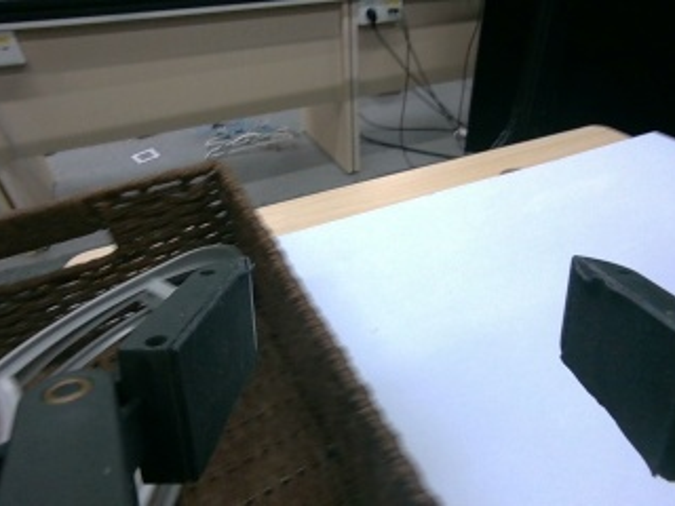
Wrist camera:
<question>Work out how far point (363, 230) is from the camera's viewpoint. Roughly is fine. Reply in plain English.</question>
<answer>It's 482 mm away.</answer>
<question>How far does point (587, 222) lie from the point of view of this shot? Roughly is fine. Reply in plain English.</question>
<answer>Close to 475 mm.</answer>
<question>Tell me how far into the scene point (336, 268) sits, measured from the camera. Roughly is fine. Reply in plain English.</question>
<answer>Close to 436 mm.</answer>
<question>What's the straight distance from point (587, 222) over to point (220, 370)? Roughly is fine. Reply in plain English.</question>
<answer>About 492 mm, straight-line.</answer>
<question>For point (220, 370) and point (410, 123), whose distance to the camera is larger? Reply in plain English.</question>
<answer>Point (410, 123) sits farther back.</answer>
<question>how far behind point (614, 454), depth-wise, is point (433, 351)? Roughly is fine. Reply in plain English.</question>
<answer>76 mm.</answer>
